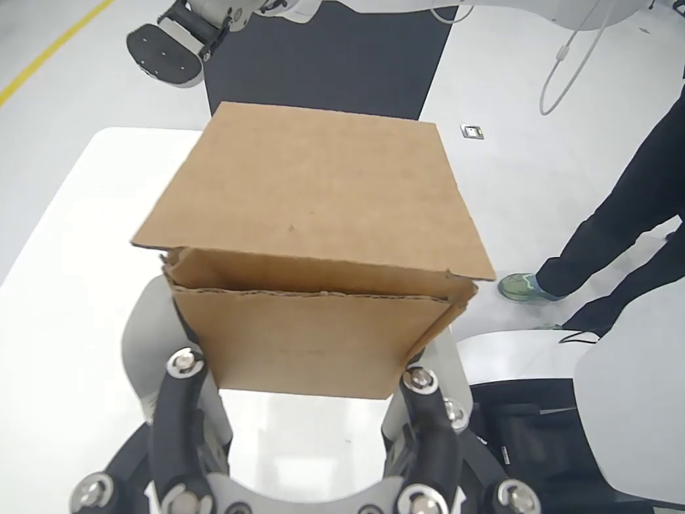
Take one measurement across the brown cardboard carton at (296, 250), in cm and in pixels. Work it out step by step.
True span: about 8.2 cm
Edge pixels: (134, 237), (490, 266)
Span in pixels = sqrt((490 - 134)^2 + (266 - 237)^2) = 357 px
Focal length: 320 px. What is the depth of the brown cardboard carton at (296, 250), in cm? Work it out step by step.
Depth = focal length * true span / span in pixels = 320 * 8.2 / 357 = 7.4 cm
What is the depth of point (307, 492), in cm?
30.6
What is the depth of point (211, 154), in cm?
9.2
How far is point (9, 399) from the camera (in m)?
0.34
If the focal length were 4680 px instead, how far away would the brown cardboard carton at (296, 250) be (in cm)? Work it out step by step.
Depth = focal length * true span / span in pixels = 4680 * 8.2 / 357 = 107.5 cm
